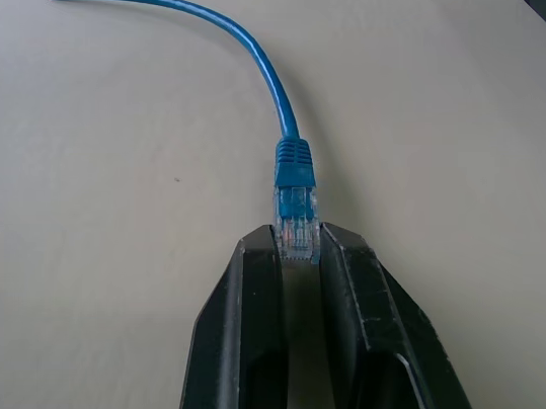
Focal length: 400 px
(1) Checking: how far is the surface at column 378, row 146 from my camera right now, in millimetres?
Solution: Its depth is about 128mm.
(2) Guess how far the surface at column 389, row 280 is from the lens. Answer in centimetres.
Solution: Somewhere near 7.1cm.
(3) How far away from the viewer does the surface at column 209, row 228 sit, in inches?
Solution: About 4.3in.
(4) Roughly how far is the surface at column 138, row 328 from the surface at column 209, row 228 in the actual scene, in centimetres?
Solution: They're about 3.2cm apart.
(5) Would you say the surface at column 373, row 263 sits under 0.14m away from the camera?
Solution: yes
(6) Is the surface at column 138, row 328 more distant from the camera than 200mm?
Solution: no
